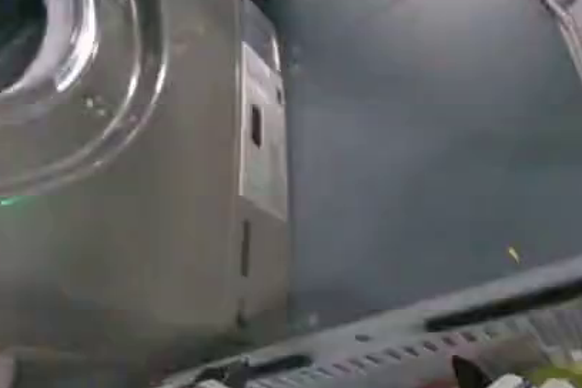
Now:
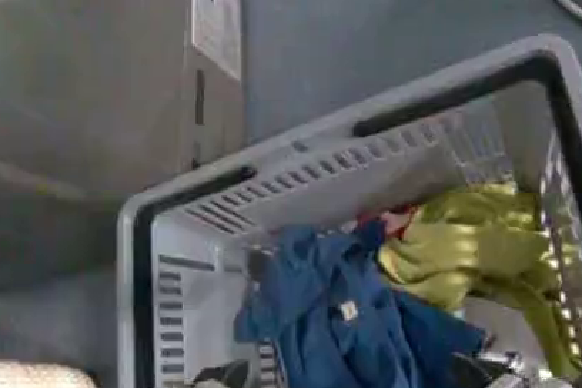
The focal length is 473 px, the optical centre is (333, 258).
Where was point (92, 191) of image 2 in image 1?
[128, 361]
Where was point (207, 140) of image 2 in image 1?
[253, 293]
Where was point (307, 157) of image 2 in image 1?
[369, 347]
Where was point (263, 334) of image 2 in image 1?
out of view
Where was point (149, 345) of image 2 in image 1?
out of view
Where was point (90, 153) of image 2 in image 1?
[130, 325]
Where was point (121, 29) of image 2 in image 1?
[171, 191]
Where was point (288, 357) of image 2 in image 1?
out of view
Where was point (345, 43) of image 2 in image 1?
[396, 186]
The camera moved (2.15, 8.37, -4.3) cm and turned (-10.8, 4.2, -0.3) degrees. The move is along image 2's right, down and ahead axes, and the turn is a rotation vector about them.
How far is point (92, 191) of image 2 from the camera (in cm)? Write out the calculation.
Match in image 1: (128, 361)
Lens distortion: small
Without the rotation = (128, 361) rotated by (10.8, -4.2, 0.3) degrees = (90, 271)
Shift in y = 271 - 191 = 80 px
Pixels from centre = 271 - 258 = 13 px
Depth = (focal length × move down - pixels from centre × move ahead) / shift = (473 × 8.37 - 13 × (-4.3)) / 80 = (3959.01 - (-55.9)) / 80 = 4014.91 / 80 = 50.2 cm
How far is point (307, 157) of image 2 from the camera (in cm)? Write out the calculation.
Match in image 1: (369, 347)
Lens distortion: small
Without the rotation = (369, 347) rotated by (10.8, -4.2, 0.3) degrees = (334, 257)
Shift in y = 257 - 157 = 100 px
Pixels from centre = 257 - 258 = -1 px
Depth = (focal length × move down - pixels from centre × move ahead) / shift = (473 × 8.37 - (-1) × (-4.3)) / 100 = (3959.01 - 4.3) / 100 = 3954.71 / 100 = 39.5 cm
